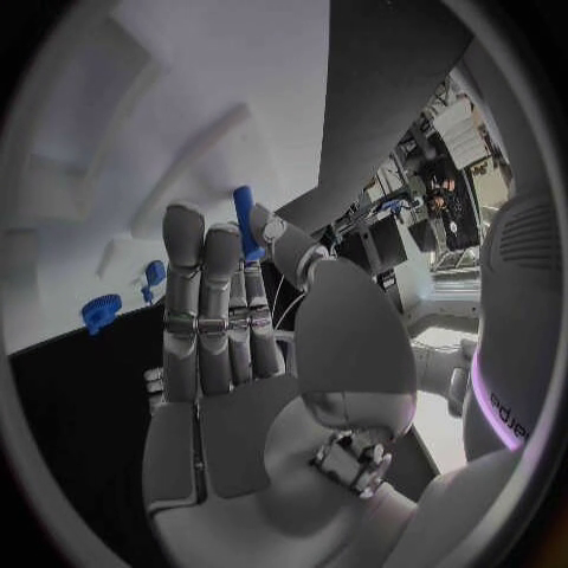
Which is more close to camera, the small blue peg at x=244, y=219 or the spot at x=414, y=277?
It's the small blue peg at x=244, y=219.
how far the small blue peg at x=244, y=219 from the spot at x=337, y=240
About 105 cm apart.
How far are the spot at x=414, y=277 and the spot at x=147, y=297 from each other?
The distance is about 380 cm.
